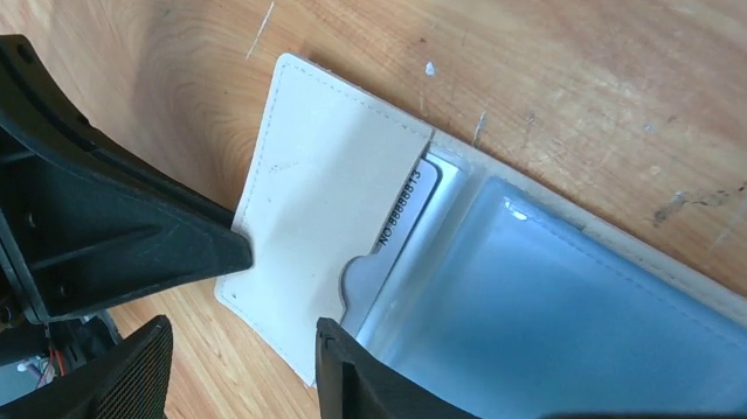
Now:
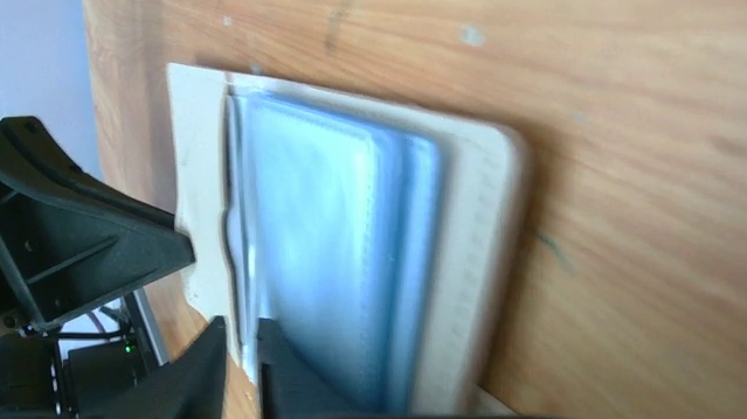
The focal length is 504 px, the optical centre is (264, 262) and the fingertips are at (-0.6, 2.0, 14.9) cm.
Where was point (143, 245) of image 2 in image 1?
[193, 242]
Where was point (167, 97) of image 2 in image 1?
[215, 61]
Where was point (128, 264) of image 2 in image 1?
[166, 258]
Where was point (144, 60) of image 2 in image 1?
out of view
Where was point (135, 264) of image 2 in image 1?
[175, 260]
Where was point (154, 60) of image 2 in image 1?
[189, 0]
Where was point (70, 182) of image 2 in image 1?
[91, 145]
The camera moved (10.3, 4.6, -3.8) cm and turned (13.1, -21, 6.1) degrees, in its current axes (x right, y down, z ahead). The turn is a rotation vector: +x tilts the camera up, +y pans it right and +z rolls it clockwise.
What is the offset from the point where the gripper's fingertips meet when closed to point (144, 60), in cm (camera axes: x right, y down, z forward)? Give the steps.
In image 1: out of view, so can't triangulate
Depth by eye ≈ 28.4 cm
Right of the camera = (x - centre x) · depth / focal length = (144 - 264) · 28.4 / 504 = -6.8 cm
Down from the camera = (y - centre y) · depth / focal length = (60 - 262) · 28.4 / 504 = -11.4 cm
From the fingertips = (right, down, depth) - fingertips = (-6.8, -11.4, 28.4) - (-0.6, 2.0, 14.9) = (-6.2, -13.4, 13.5) cm
Between the fingers? no
